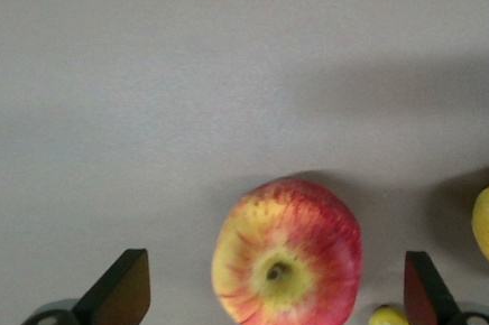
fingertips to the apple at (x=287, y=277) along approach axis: 0.9 inches.
